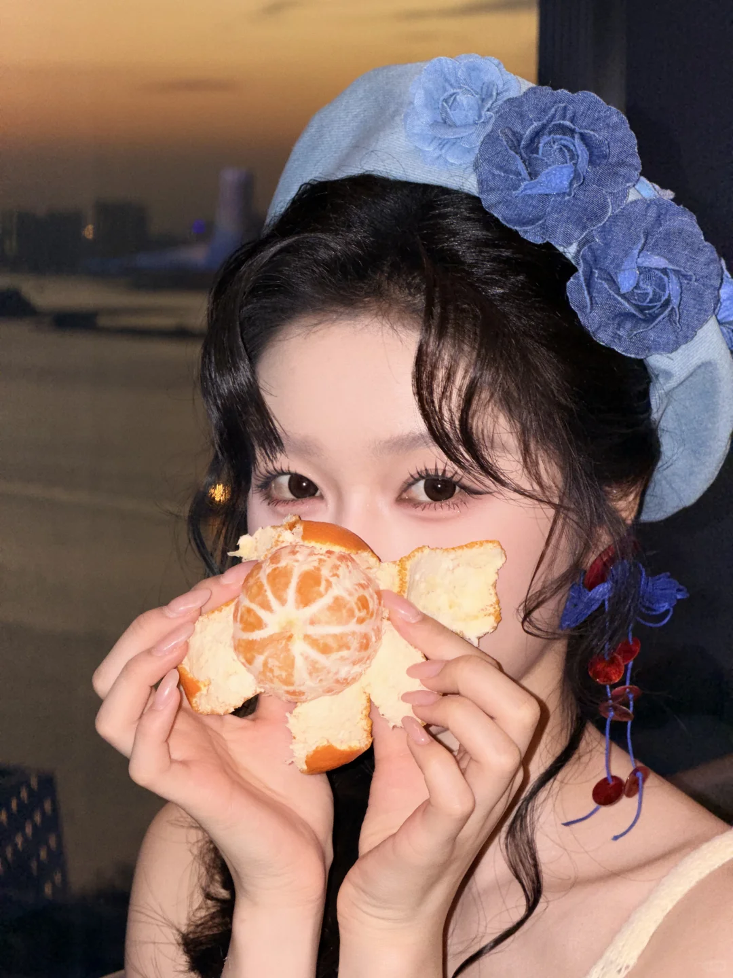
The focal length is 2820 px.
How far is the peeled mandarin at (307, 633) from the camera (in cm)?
112.0
